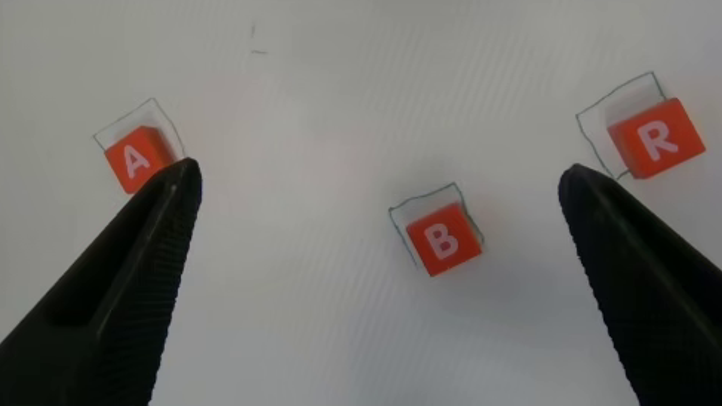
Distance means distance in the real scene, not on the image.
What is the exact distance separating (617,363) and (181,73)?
29.0 centimetres

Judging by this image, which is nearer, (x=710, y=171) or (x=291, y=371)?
(x=710, y=171)

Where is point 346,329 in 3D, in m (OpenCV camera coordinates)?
(-0.009, 0.072, 0.274)

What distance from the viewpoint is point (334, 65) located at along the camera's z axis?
266mm

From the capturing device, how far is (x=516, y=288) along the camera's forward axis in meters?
0.260

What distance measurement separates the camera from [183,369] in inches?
11.46

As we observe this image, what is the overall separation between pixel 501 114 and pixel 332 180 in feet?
0.320

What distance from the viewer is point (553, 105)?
252mm

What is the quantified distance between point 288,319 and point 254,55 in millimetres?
155

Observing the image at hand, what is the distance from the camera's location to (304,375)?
11.01 inches

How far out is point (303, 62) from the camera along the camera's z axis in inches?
10.58

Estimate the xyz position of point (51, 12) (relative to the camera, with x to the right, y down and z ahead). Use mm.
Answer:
(-196, -121, 290)

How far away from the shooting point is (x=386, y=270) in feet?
0.883

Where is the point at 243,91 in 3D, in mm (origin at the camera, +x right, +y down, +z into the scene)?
(-68, -65, 275)

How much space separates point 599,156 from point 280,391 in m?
0.220

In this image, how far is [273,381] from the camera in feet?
0.927

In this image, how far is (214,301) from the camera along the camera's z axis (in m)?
0.285

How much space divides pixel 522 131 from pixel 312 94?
11.6 centimetres

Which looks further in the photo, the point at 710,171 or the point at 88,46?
the point at 88,46

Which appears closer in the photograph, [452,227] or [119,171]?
[452,227]

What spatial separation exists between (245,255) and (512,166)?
15.8 centimetres
